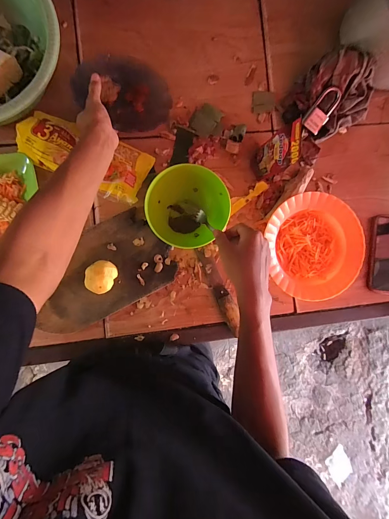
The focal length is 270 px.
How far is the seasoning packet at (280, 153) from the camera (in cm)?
53.4
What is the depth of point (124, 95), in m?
0.510
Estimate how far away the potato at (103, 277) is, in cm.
50.8
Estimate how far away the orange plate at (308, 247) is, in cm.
56.7
